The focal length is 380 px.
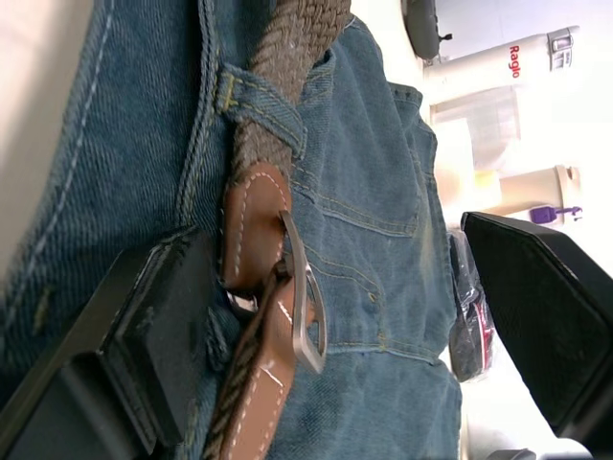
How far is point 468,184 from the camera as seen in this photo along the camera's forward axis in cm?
51.6

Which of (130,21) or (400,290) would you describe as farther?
(400,290)

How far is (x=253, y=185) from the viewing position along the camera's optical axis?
4.03 inches

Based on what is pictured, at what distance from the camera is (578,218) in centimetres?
52.3

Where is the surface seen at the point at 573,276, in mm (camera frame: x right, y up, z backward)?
(45, -9, -63)

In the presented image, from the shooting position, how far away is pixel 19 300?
6.9 centimetres

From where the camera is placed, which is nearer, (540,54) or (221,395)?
(221,395)

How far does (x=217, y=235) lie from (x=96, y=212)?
0.031 m

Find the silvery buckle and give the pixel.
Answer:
[305,317]

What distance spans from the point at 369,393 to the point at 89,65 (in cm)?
19.4

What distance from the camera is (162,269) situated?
0.221 ft

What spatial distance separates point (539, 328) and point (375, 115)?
0.690ft

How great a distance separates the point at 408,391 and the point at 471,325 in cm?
27.4

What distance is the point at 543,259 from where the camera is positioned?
69mm

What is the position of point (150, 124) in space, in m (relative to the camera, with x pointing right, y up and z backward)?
(-0.039, 0.025, -0.094)

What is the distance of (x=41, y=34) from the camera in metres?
0.082

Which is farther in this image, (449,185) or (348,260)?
(449,185)

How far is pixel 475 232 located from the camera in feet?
0.313
